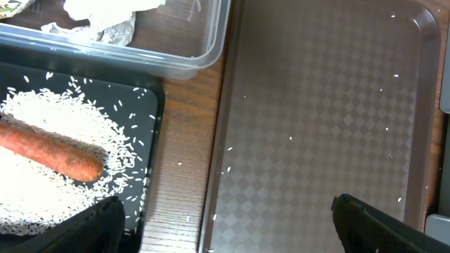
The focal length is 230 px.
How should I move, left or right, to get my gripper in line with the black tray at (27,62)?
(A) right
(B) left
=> (B)
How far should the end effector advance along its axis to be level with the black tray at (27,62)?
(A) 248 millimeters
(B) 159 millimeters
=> (B)
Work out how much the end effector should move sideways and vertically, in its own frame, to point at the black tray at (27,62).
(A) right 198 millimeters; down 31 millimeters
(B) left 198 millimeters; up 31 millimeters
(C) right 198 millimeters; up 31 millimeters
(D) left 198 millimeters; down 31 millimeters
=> (B)
